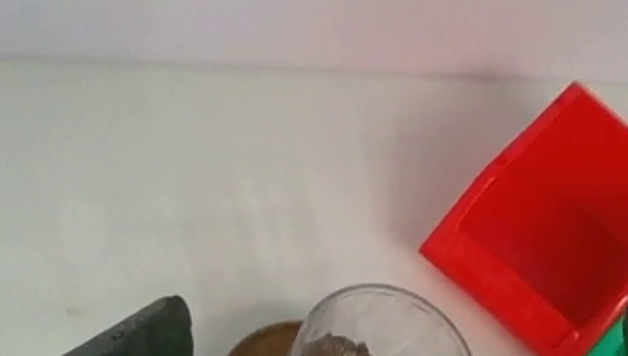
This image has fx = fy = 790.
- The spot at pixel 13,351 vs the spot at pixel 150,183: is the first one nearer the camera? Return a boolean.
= true
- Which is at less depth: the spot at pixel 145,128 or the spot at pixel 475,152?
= spot at pixel 145,128
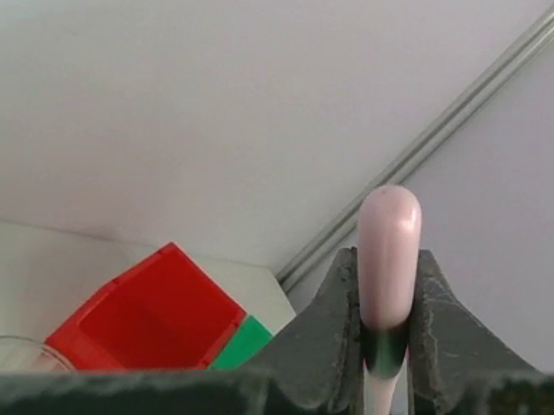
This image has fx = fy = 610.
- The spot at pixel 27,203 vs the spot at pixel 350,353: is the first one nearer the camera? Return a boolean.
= false
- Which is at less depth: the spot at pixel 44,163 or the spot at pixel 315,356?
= spot at pixel 315,356
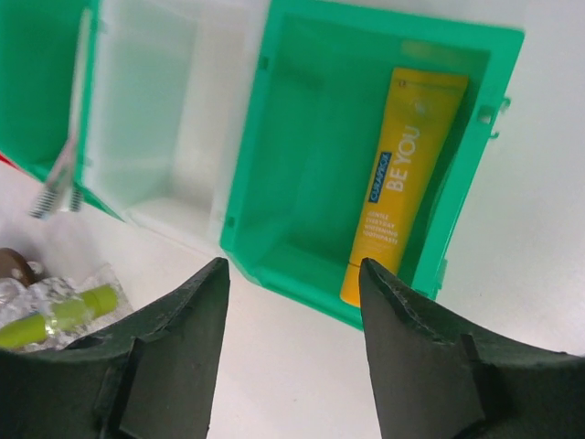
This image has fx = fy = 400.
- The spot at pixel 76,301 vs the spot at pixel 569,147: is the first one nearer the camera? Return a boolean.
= false
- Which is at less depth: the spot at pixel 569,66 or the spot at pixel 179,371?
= spot at pixel 179,371
